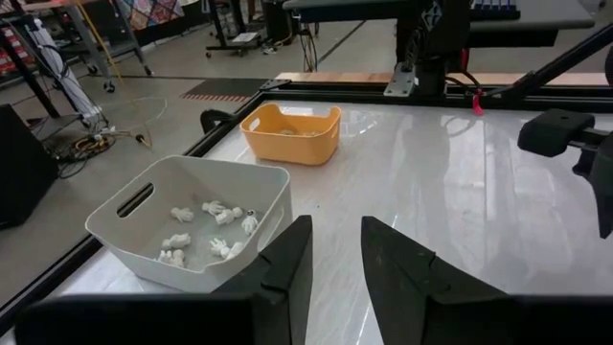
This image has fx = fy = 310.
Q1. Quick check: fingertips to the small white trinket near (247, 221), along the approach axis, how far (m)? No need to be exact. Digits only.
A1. 0.25

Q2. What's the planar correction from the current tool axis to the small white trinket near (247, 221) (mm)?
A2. left: 88, down: 131

